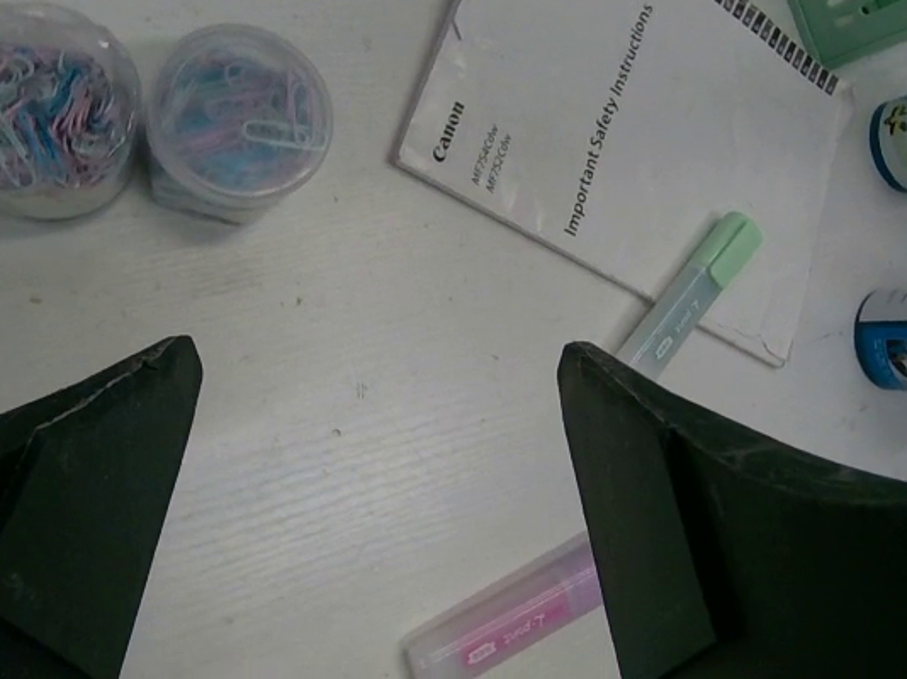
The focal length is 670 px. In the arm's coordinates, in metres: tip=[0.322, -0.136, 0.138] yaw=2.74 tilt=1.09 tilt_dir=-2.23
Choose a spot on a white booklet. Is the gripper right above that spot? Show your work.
White booklet: at (610, 104)
Spot straight below the gripper: (249, 364)
Error right in the image ≈ 0.174 m
Error up in the image ≈ 0.133 m
Image right, in the arm's axes = (cos(yaw), sin(yaw)) = (cos(2.74), sin(2.74)) = (-0.920, 0.391)
Image up, in the arm's axes = (-sin(yaw), cos(yaw)) = (-0.391, -0.920)
Move = error right × image right + error up × image up = 0.174 × (-0.920, 0.391) + 0.133 × (-0.391, -0.920) = (-0.212, -0.054) m
Goal = tip + move = (0.322, -0.136) + (-0.212, -0.054) = (0.110, -0.190) m
Distance to move = √((-0.212)² + (-0.054)²) = 0.219 m
Lined up (within 0.02 m)? 0.219 ≥ 0.02, so no
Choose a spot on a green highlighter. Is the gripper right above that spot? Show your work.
Green highlighter: at (731, 243)
Spot straight below the gripper: (249, 364)
Error right in the image ≈ 0.237 m
Error up in the image ≈ 0.064 m
Image right, in the arm's axes = (cos(yaw), sin(yaw)) = (cos(2.74), sin(2.74)) = (-0.920, 0.391)
Image up, in the arm's axes = (-sin(yaw), cos(yaw)) = (-0.391, -0.920)
Move = error right × image right + error up × image up = 0.237 × (-0.920, 0.391) + 0.064 × (-0.391, -0.920) = (-0.243, 0.034) m
Goal = tip + move = (0.322, -0.136) + (-0.243, 0.034) = (0.079, -0.102) m
Distance to move = √((-0.243)² + 0.034²) = 0.245 m
Lined up (within 0.02 m)? 0.245 ≥ 0.02, so no
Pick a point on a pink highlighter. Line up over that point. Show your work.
Pink highlighter: at (542, 596)
Spot straight below the gripper: (249, 364)
Error right in the image ≈ 0.127 m
Error up in the image ≈ -0.098 m
Image right, in the arm's axes = (cos(yaw), sin(yaw)) = (cos(2.74), sin(2.74)) = (-0.920, 0.391)
Image up, in the arm's axes = (-sin(yaw), cos(yaw)) = (-0.391, -0.920)
Move = error right × image right + error up × image up = 0.127 × (-0.920, 0.391) + (-0.098) × (-0.391, -0.920) = (-0.079, 0.140) m
Goal = tip + move = (0.322, -0.136) + (-0.079, 0.140) = (0.243, 0.004) m
Distance to move = √((-0.079)² + 0.140²) = 0.161 m
Lined up to begin with (within 0.02 m)? 0.161 ≥ 0.02, so no
